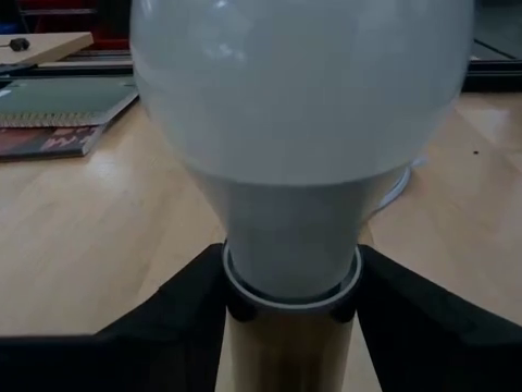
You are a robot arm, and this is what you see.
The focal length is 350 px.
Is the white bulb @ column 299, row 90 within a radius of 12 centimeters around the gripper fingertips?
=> Yes.
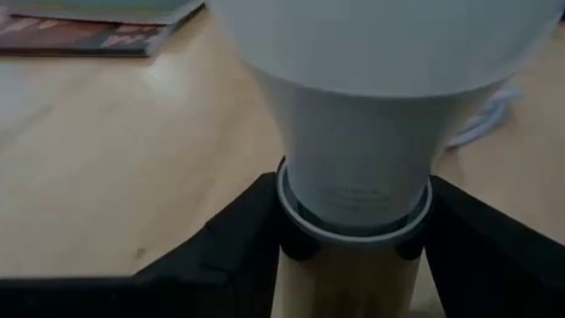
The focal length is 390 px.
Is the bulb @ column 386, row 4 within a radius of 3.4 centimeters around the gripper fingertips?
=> No.
